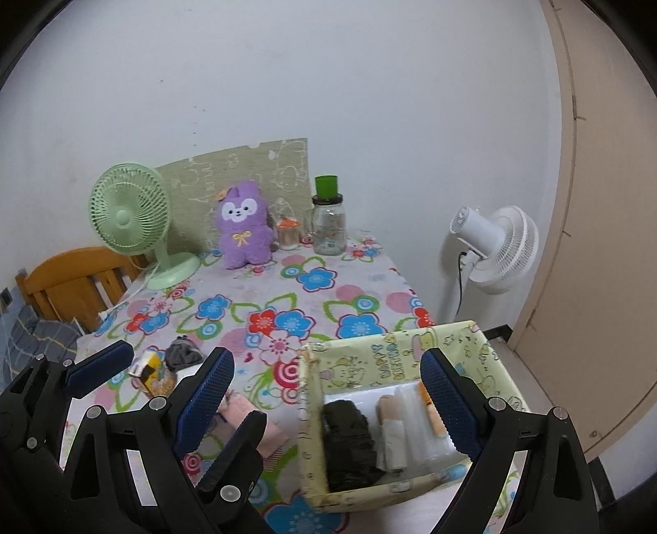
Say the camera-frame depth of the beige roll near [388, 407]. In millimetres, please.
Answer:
252 millimetres.
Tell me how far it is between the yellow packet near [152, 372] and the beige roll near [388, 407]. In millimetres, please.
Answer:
301 millimetres.
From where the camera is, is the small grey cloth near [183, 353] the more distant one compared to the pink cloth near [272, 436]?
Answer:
Yes.
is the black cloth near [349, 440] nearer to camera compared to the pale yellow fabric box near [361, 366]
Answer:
Yes.
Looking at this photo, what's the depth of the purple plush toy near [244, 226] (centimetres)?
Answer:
57.2 centimetres.
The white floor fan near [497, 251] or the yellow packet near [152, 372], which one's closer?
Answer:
The yellow packet.
